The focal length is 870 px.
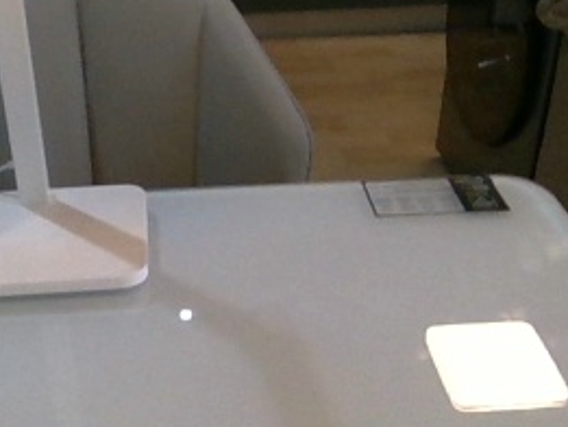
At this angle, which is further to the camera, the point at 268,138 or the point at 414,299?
the point at 268,138

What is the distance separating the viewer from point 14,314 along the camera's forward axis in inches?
28.28

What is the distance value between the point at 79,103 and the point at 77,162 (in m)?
0.074

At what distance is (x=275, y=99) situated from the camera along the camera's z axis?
1029 mm

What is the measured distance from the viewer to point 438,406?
2.120ft

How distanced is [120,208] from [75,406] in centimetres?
25.9

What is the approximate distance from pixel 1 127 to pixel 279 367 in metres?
0.501

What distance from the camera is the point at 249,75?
103.9 cm

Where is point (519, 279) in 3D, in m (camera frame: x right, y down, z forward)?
(0.208, 0.060, 0.798)

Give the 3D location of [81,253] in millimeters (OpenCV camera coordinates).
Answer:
(-182, 36, 764)

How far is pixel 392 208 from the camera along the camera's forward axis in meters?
0.904

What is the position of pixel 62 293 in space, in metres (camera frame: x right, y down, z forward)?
(-0.194, 0.069, 0.741)

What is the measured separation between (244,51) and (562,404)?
57.7cm

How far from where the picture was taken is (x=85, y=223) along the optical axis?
0.811m

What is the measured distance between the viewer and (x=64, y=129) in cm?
107.2

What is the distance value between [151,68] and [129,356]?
48.8cm

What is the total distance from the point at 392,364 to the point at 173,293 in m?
0.202

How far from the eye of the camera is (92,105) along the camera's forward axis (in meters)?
1.080

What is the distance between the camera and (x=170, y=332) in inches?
27.85
